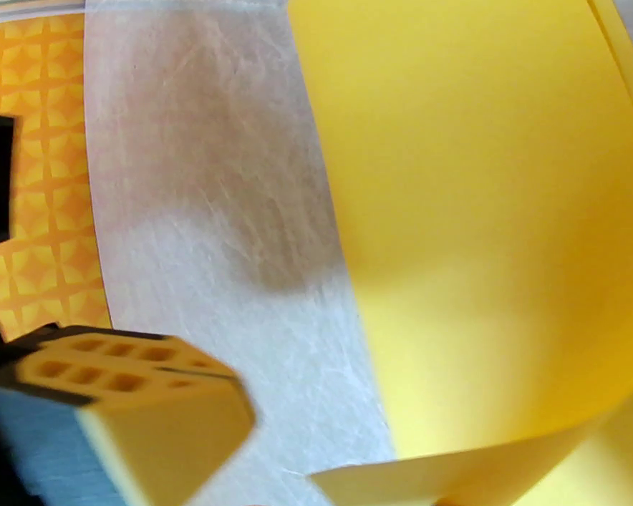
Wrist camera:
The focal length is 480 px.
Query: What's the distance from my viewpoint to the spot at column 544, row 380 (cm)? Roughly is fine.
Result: Approximately 10 cm
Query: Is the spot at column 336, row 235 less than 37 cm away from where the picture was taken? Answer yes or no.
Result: Yes
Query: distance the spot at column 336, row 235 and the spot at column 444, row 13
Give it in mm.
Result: Approximately 78 mm
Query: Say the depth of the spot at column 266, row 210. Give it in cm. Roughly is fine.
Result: Approximately 19 cm
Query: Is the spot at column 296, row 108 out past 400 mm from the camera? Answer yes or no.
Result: No
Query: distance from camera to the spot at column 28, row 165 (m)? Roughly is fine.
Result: Approximately 0.56 m
